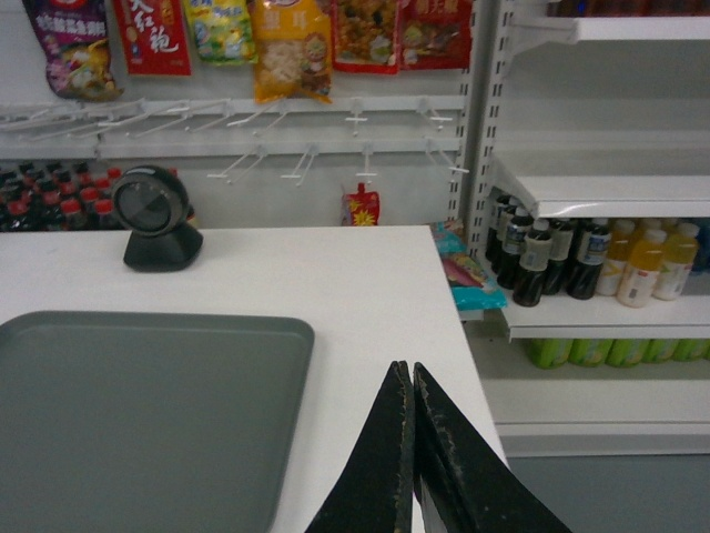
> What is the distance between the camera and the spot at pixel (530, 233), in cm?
96.4 centimetres.
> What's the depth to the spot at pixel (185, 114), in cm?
101.9 centimetres.
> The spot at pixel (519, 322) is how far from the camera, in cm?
98.3 centimetres.
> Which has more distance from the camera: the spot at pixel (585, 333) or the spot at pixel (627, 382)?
The spot at pixel (627, 382).
